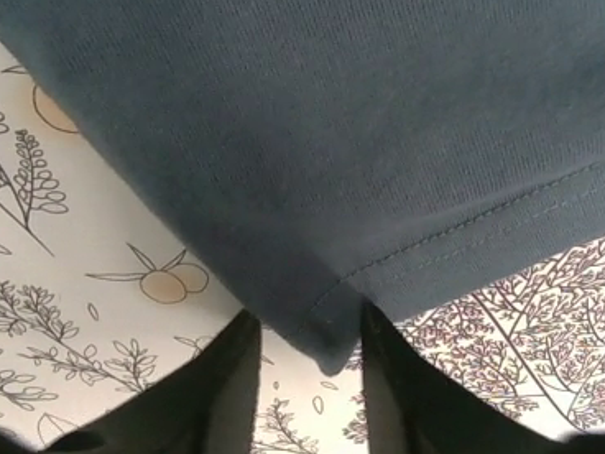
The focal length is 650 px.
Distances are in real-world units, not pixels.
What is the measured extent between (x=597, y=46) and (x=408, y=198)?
0.135ft

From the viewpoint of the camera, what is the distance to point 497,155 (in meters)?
0.116

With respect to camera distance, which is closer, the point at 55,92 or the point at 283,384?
the point at 55,92

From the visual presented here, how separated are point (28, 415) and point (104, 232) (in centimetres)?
7.2

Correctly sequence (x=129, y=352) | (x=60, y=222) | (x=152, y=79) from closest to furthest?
1. (x=152, y=79)
2. (x=60, y=222)
3. (x=129, y=352)

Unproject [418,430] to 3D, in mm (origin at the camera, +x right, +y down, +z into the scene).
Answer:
(14, 24, 77)

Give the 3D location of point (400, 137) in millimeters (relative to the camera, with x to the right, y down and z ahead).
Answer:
(17, -16, 114)

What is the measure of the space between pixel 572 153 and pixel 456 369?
0.252 feet

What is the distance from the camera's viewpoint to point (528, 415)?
19.5 cm

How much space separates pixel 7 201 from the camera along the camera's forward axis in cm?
12.1

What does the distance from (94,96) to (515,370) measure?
13.2cm

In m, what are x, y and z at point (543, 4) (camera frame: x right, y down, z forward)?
(0.037, -0.034, 0.099)

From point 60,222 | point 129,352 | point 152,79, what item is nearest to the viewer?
point 152,79

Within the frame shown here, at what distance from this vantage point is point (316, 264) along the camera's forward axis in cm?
13.4

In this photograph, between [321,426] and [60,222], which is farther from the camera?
[321,426]

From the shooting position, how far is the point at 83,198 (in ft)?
0.399

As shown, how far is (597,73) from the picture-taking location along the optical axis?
107 millimetres

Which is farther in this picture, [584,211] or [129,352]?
[129,352]

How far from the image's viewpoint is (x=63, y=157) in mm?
115

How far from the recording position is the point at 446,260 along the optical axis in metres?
0.137

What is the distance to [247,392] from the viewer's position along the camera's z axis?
11.5 centimetres

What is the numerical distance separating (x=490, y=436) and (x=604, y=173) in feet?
0.231

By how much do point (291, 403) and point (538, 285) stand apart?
0.242 feet
